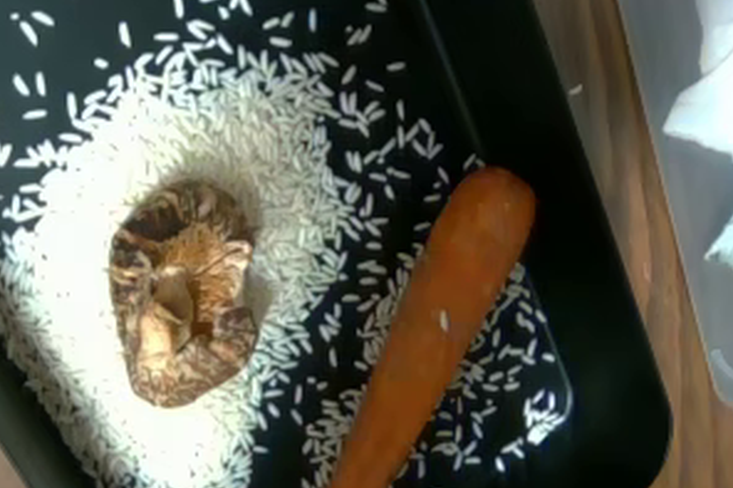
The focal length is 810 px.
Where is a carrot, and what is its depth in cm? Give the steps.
Position in the image: (466, 258)
Edges: (387, 342), (451, 374)
Span in pixels = sqrt((451 - 387)**2 + (374 - 342)**2) = 72 px
Actual span ~ 2.3 cm
Distance = focal length * actual span / span in pixels = 810 * 2.3 / 72 = 25.9 cm
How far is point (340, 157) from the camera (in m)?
0.259
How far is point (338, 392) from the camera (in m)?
0.274
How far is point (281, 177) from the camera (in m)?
0.254
